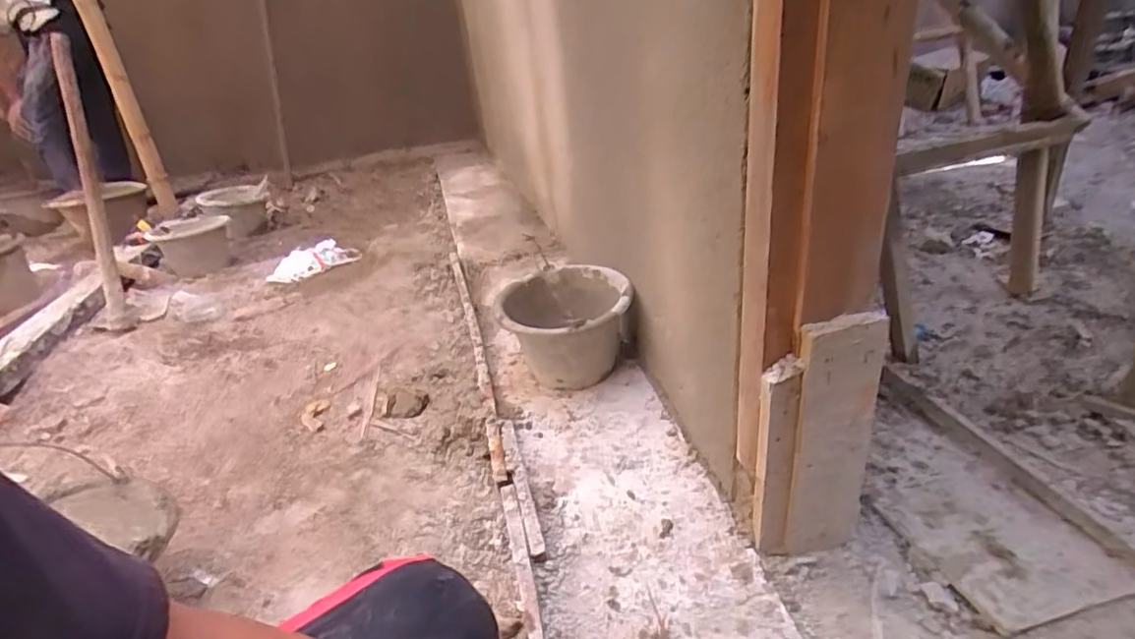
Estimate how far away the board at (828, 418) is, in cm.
67.6
